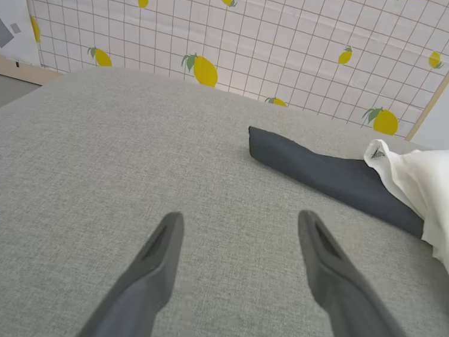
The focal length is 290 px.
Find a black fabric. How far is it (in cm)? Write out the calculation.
Location: (339, 177)
Endpoints: (248, 132), (409, 208)
Apparent size = √((409 − 248)² + (208 − 132)²) = 178 px
Actual size ≈ 16.1 cm
Depth = focal length × actual size ÷ apparent size = 290 × 16.1 ÷ 178 = 26.2 cm
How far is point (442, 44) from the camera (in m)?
0.758
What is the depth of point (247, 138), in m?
0.313
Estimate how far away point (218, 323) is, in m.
0.167
